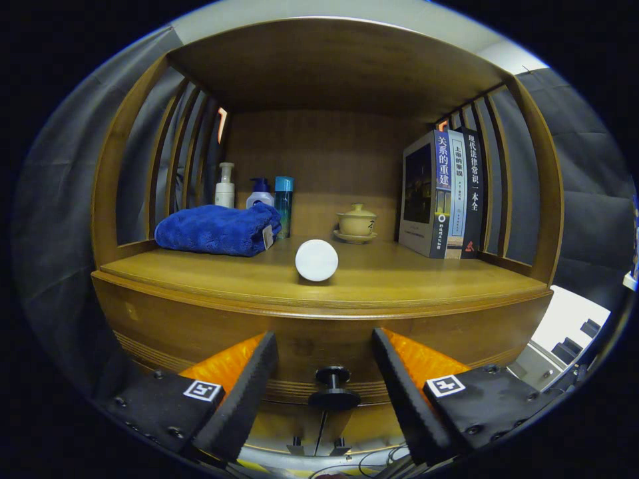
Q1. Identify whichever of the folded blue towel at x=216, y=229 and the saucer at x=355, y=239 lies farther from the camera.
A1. The saucer.

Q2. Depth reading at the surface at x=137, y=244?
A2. 10.2 in.

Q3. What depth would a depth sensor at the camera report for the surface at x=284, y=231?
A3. 20.2 in.

